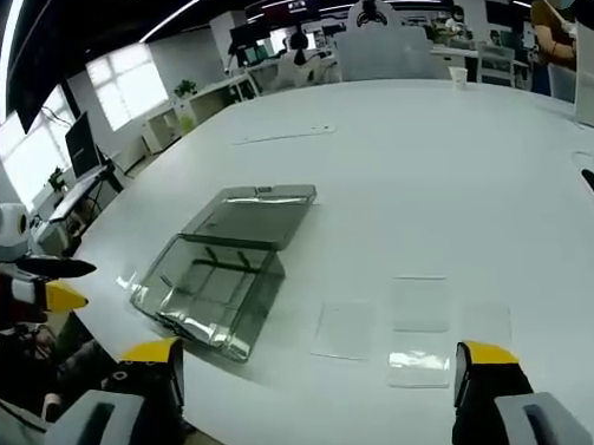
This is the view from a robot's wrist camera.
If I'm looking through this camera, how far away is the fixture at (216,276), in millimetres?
298
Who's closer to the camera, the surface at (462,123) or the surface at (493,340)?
surface at (493,340)
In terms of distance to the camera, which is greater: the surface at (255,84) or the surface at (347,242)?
surface at (255,84)
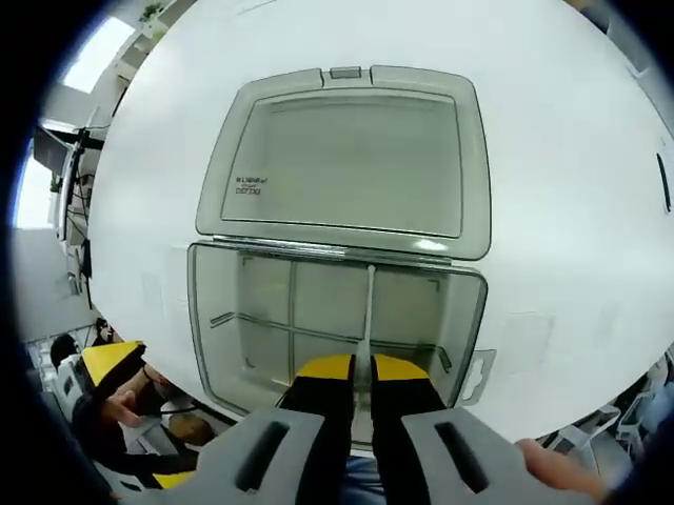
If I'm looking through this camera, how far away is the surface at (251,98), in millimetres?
121
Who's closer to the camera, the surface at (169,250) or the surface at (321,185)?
surface at (321,185)
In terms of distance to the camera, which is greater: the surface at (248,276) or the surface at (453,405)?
surface at (248,276)
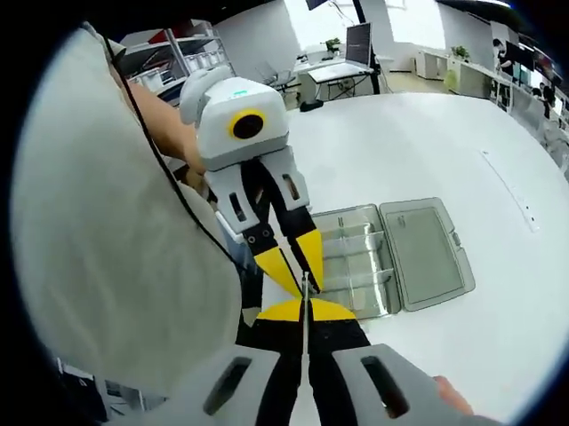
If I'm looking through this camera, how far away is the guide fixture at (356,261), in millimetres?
269
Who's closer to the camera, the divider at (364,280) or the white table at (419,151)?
divider
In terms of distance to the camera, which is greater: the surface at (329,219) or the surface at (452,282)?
surface at (329,219)
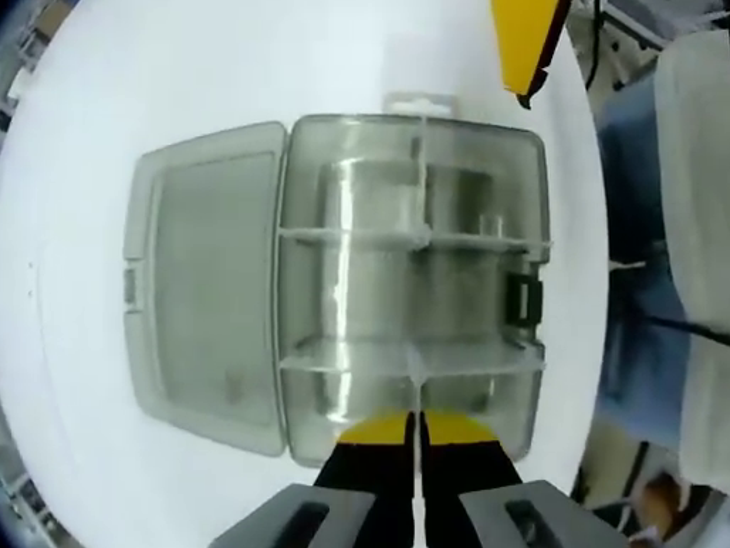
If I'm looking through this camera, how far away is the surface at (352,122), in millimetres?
124
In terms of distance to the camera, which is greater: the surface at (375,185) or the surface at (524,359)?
surface at (375,185)
